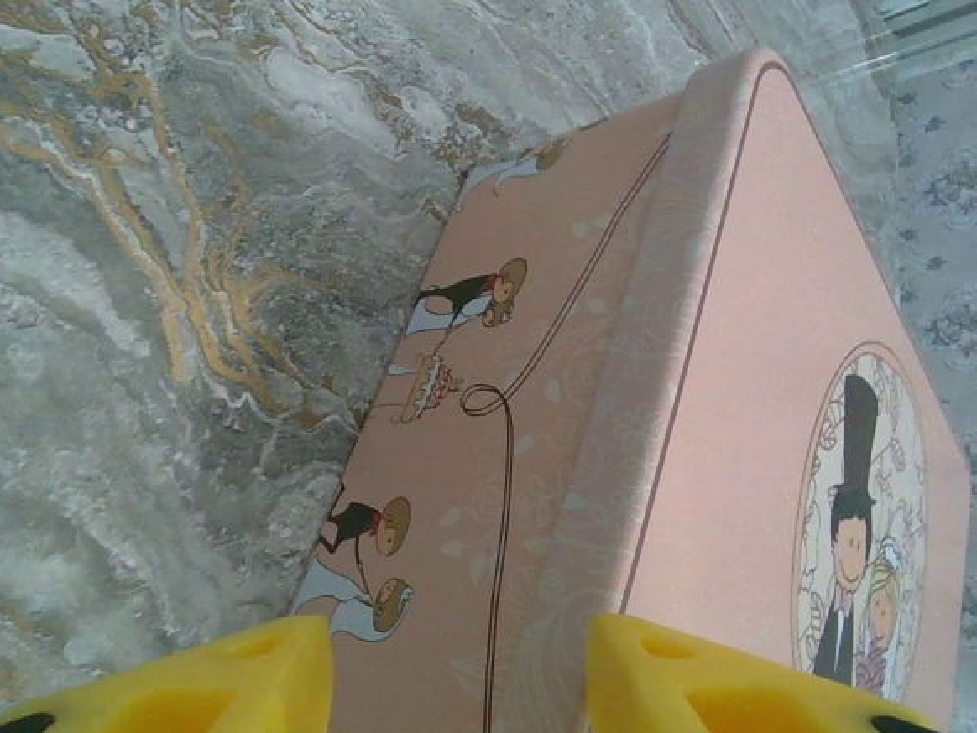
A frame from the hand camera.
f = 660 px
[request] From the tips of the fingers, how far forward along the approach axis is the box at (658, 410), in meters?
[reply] Roughly 0.028 m.
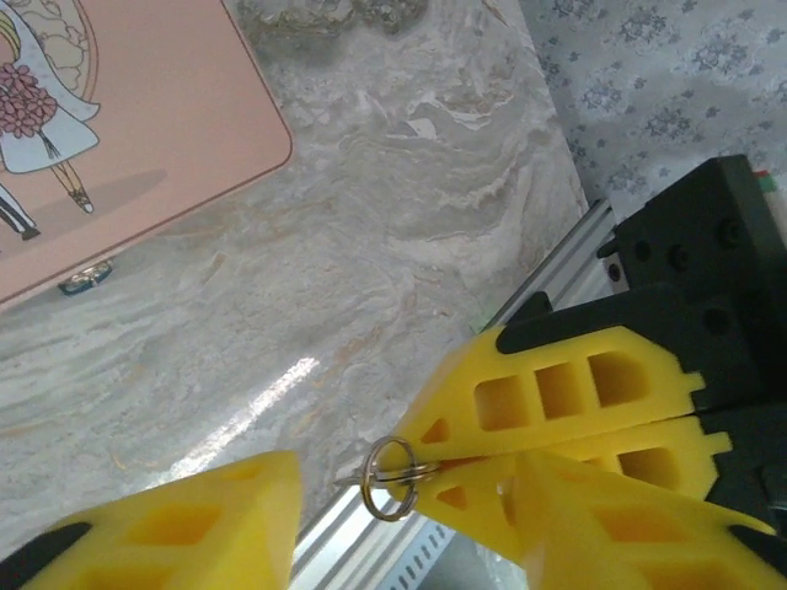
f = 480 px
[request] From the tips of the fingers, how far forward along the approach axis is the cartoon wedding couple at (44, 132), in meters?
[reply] Roughly 0.133 m.
